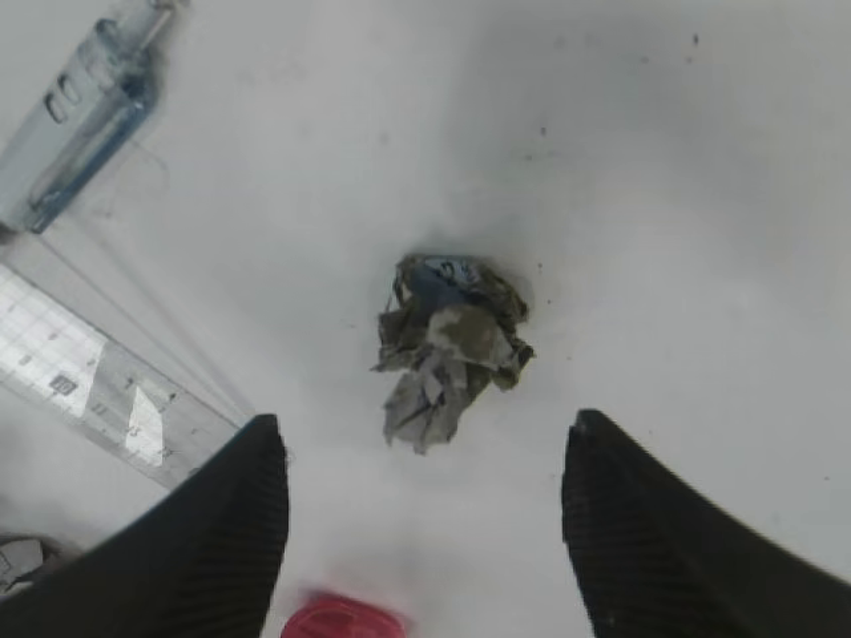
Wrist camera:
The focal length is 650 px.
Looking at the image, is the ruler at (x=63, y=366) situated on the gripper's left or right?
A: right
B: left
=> B
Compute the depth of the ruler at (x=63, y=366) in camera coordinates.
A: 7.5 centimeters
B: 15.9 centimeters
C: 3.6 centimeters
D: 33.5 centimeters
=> B
